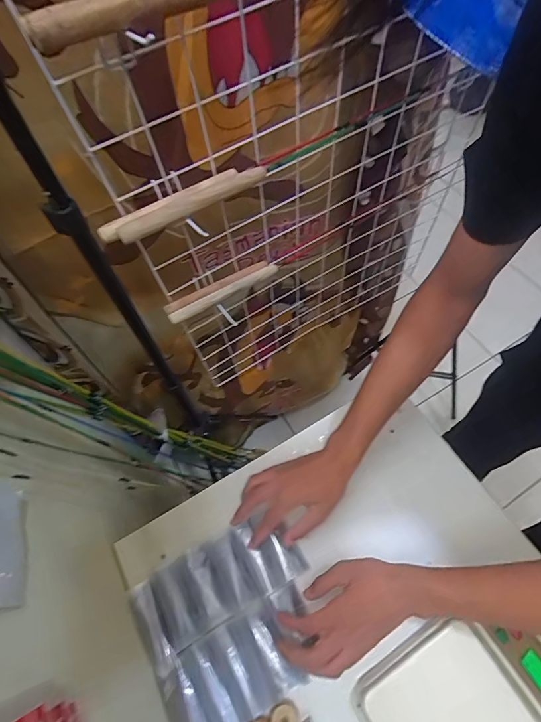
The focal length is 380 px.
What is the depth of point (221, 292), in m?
0.59
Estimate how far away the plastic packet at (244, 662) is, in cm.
46.1
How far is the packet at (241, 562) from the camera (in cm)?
52.1
